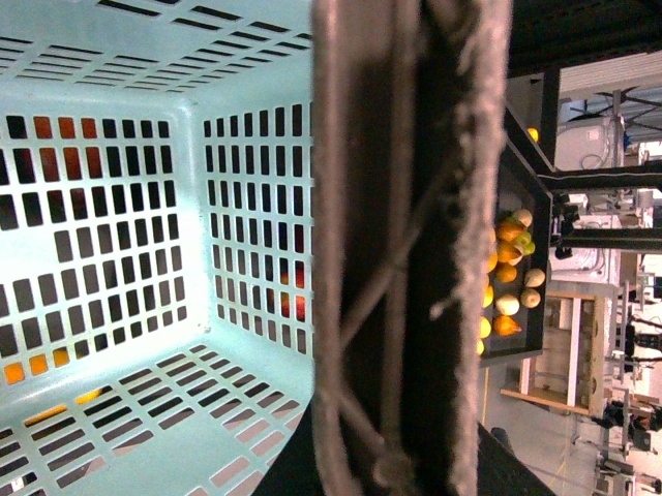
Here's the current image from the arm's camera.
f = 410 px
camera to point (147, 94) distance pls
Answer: 23.6 cm.
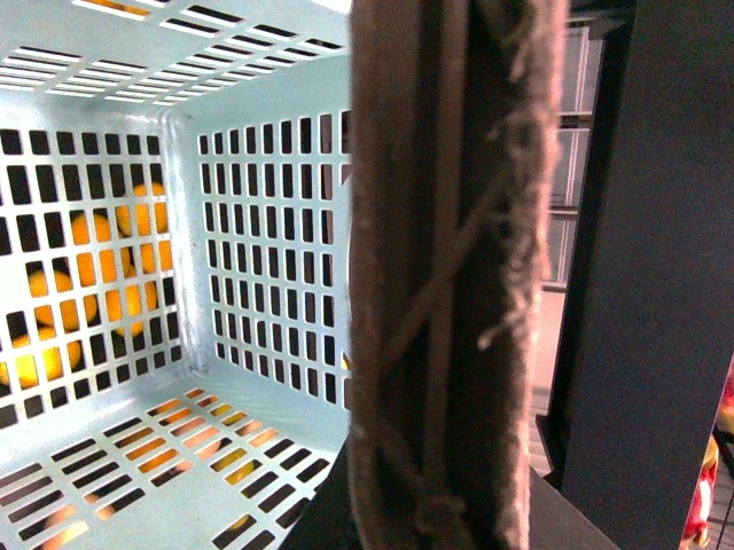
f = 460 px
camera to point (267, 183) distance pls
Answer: 30.9 cm.
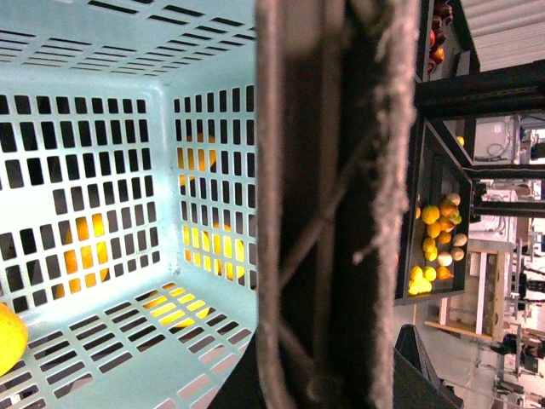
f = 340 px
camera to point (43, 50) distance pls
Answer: 18.6 cm.
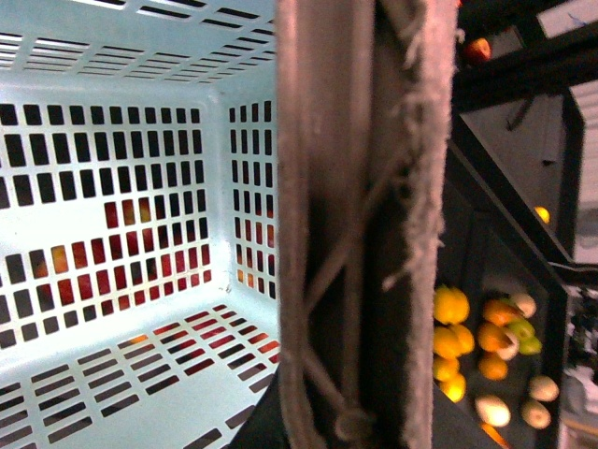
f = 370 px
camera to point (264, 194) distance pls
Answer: 31.6 cm.
